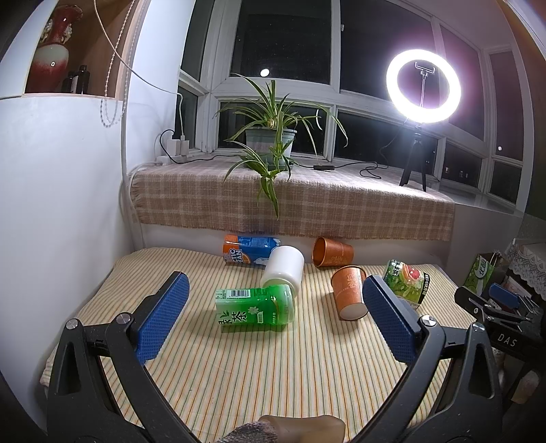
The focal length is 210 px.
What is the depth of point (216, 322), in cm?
30.4
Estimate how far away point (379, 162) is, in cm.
120.6
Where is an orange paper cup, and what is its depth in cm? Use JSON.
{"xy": [349, 292], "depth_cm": 32.0}
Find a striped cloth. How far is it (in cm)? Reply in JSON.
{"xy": [273, 381], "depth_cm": 21.1}
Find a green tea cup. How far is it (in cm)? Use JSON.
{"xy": [254, 308], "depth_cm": 28.4}
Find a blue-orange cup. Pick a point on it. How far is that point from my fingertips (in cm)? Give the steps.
Where the fingertips would meet: at (272, 270), depth ≈ 13.1 cm
Blue-orange cup: at (248, 250), depth ≈ 44.1 cm
Forward = object depth − fingertip depth = 44.1 − 13.1 = 31.0 cm
Right of the fingertips ≈ -5.1 cm
Down from the fingertips ≈ 3.9 cm
Distance = √(forward² + right² + down²) = √(31.0² + (-5.1)² + 3.9²) = 31.7 cm
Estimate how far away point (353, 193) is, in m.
0.460
